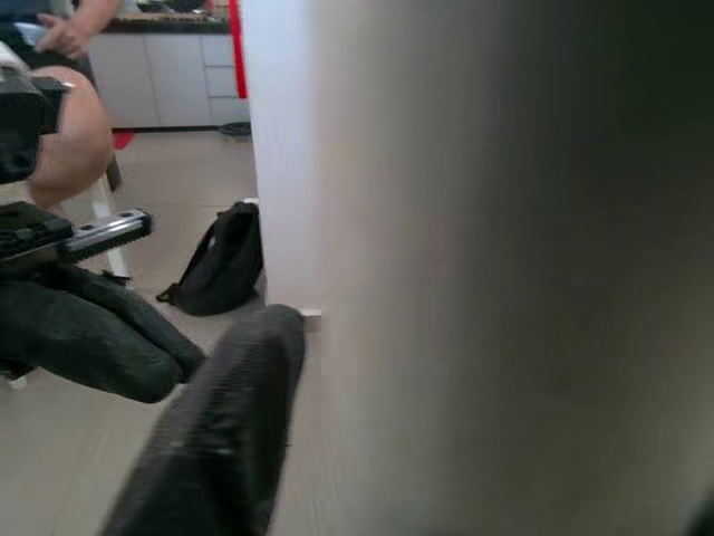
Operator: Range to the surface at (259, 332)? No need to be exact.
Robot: About 3 in.
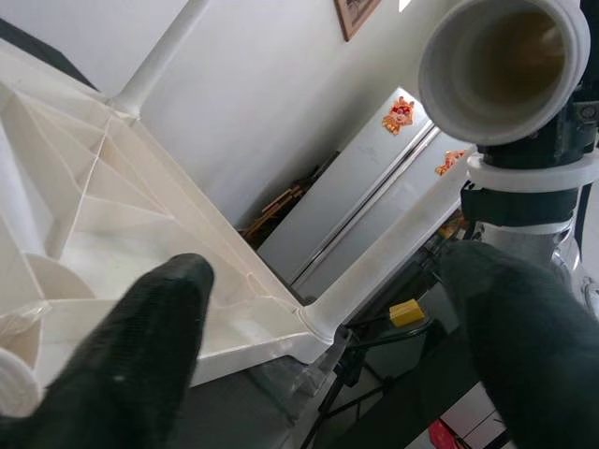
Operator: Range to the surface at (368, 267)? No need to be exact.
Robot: About 18 in.
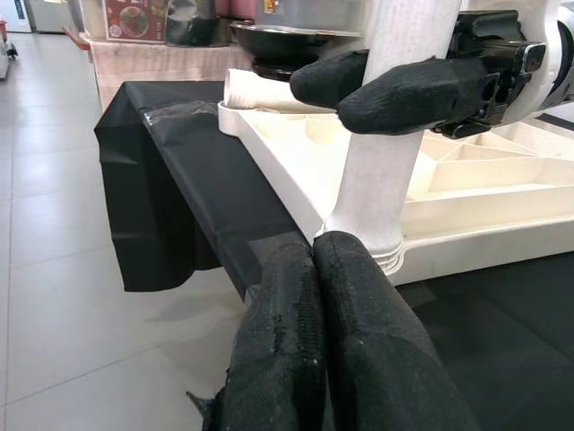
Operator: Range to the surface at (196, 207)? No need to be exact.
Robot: About 13 in.
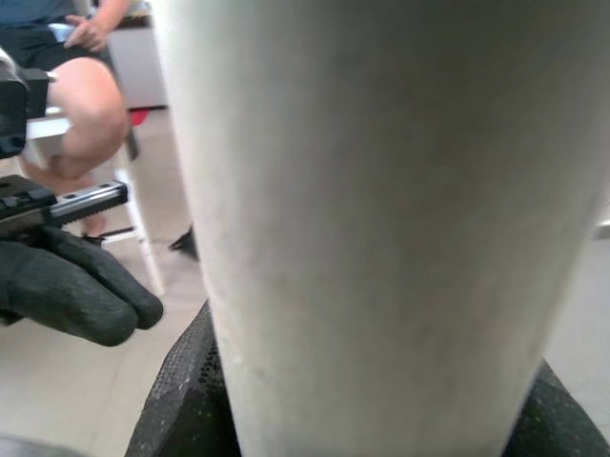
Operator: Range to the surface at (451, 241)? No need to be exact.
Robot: About 2 in.
